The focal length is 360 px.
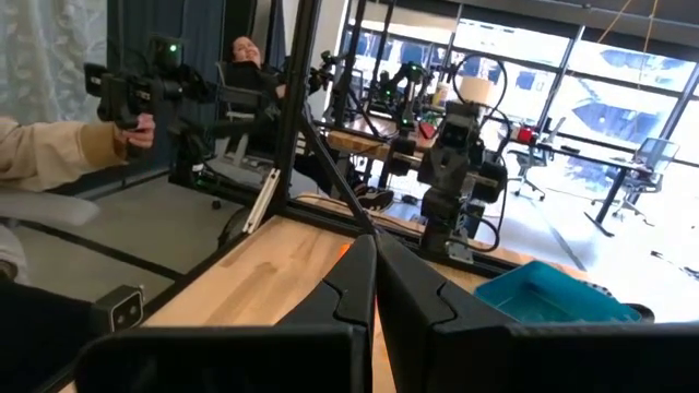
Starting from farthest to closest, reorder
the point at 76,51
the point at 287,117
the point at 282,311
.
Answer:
the point at 76,51, the point at 287,117, the point at 282,311

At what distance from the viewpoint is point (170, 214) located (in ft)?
8.121

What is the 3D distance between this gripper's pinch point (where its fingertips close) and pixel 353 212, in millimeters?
660

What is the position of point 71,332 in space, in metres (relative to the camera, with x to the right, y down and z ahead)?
(-0.308, 0.156, 0.394)

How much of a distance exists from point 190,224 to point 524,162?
12.160 ft

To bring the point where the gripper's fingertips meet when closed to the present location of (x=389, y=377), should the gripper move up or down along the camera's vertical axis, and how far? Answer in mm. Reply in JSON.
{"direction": "down", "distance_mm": 213}

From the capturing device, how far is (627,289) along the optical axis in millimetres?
2776

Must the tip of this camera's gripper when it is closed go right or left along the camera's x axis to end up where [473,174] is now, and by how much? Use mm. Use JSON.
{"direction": "right", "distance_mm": 194}

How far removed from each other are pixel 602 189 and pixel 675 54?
1.596m

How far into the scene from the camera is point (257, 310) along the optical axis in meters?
0.508

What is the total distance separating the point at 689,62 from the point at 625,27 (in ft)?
2.470

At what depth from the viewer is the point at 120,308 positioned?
15.56 inches

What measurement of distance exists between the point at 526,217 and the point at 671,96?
2.097 m

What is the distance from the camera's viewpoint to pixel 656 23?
380.7cm

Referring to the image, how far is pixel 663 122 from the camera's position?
3.988m

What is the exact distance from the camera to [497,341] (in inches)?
1.65

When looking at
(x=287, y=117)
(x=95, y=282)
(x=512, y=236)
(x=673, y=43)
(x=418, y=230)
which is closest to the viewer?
(x=287, y=117)

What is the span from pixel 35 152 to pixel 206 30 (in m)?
2.778

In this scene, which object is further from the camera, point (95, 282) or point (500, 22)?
point (500, 22)

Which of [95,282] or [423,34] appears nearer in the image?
[95,282]

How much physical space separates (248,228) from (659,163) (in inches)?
193.51

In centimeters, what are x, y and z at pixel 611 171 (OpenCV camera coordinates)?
(310.5, -25.5, 413.7)

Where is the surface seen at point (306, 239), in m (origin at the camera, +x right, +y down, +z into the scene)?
(-0.084, 0.095, 0.735)

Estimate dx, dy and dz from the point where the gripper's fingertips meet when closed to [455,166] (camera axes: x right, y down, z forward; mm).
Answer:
(166, -63, 466)

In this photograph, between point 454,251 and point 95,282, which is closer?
point 454,251

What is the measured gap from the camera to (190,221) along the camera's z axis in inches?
96.54

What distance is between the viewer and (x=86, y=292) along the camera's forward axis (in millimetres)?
1632
